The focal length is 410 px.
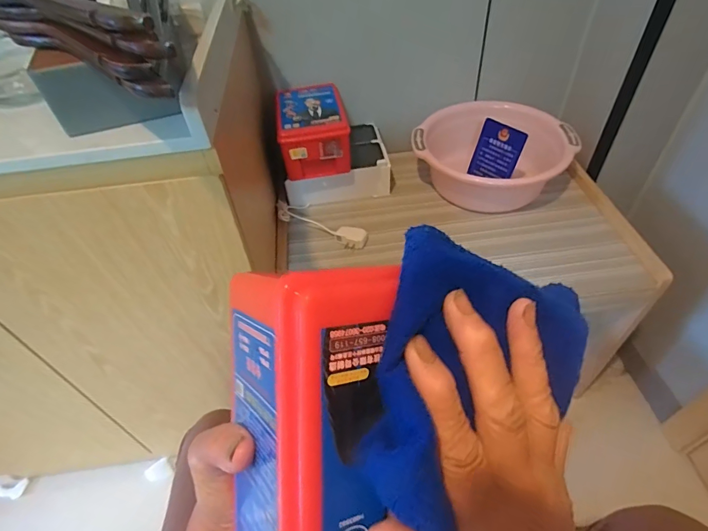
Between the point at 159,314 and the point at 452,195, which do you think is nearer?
the point at 159,314

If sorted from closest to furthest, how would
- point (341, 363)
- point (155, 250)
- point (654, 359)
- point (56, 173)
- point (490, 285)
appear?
point (341, 363) < point (490, 285) < point (56, 173) < point (155, 250) < point (654, 359)

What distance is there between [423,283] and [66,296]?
1.854ft

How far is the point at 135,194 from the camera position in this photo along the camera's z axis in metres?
0.45

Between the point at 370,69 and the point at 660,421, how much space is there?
1.06 metres

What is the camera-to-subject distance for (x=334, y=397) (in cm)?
16.5

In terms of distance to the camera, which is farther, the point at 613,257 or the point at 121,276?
the point at 613,257

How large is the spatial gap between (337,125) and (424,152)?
0.19 m

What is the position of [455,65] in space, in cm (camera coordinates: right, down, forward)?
(22.3, -44.1, 90.3)

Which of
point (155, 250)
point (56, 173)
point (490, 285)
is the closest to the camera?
point (490, 285)

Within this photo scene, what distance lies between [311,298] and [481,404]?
8.7cm

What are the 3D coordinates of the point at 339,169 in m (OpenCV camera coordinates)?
(-0.029, -0.197, 0.839)

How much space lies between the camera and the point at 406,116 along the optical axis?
0.97m

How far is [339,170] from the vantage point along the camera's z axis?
84.1 cm

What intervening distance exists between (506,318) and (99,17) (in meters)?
0.37

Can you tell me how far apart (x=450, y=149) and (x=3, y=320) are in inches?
33.43

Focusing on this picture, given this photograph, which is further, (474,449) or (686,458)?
(686,458)

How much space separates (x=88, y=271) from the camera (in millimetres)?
522

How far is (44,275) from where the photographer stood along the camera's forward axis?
0.52 m

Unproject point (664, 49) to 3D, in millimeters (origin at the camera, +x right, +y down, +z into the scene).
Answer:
(640, -447, 848)

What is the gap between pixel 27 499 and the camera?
96.8 centimetres

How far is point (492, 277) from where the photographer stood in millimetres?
196

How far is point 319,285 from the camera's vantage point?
16.5 cm
